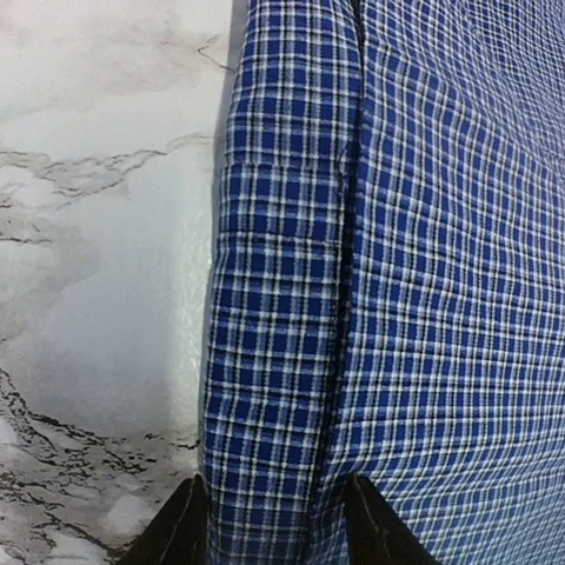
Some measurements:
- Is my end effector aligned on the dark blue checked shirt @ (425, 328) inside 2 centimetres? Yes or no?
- No.
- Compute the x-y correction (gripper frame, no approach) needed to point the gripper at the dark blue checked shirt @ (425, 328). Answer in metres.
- Right by 0.045 metres, then up by 0.029 metres.
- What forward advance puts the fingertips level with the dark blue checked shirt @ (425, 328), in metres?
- 0.036 metres.
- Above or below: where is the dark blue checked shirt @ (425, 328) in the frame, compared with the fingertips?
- Above.
